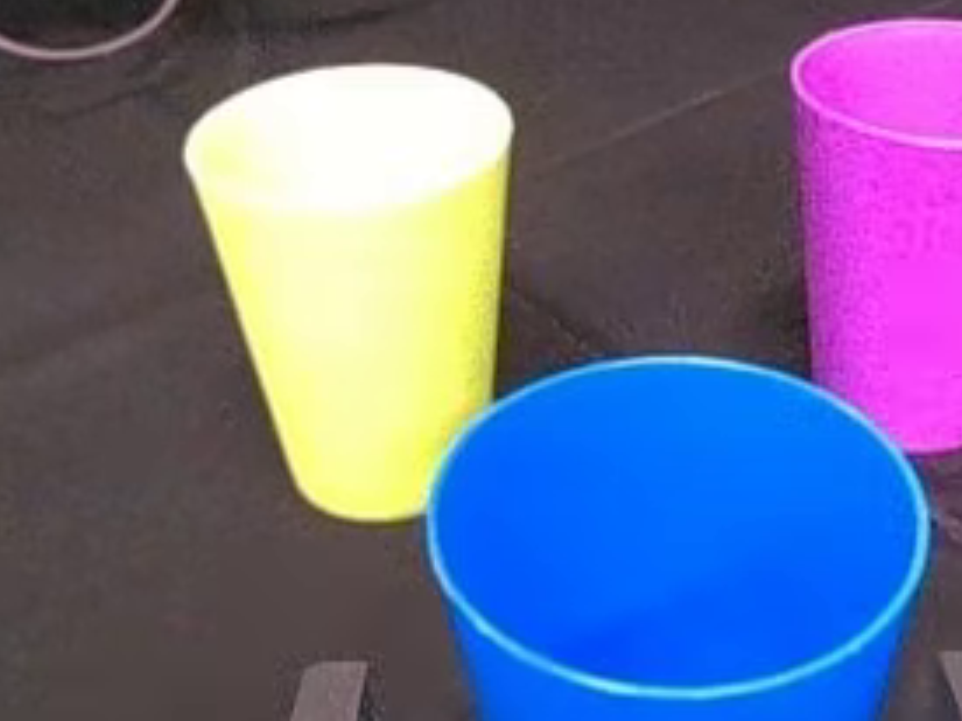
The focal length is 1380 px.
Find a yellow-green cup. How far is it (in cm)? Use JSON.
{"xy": [351, 278], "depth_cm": 25.1}
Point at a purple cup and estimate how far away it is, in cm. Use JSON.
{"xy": [939, 225], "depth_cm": 27.1}
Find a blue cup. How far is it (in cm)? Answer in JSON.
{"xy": [683, 645], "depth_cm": 22.6}
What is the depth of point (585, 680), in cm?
15.1
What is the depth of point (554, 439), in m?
0.202
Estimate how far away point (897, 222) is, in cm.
27.4
